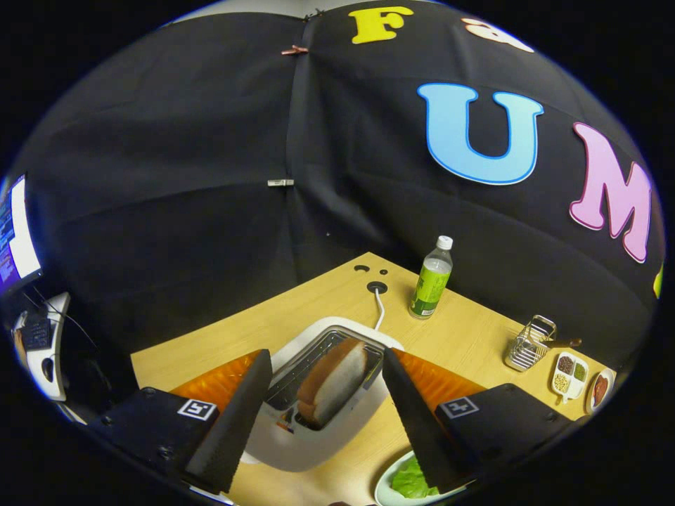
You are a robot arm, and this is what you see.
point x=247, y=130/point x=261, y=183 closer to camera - point x=247, y=130
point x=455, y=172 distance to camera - 19.9 in
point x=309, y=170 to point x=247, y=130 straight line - 11.3 in
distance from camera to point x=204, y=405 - 2.3 in
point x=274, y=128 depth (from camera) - 27.7 in
